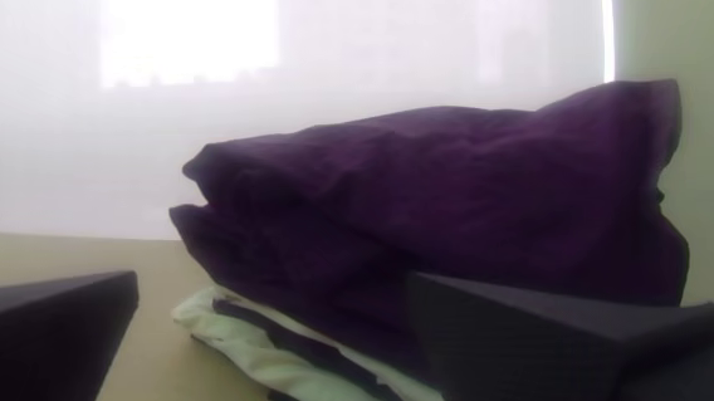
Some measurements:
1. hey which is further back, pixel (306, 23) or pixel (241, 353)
Pixel (306, 23).
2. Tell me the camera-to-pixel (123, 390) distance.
Roughly 0.25 m.
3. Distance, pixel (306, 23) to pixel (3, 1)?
Roughly 0.56 m.
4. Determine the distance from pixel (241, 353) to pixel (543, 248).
Roughly 0.20 m.
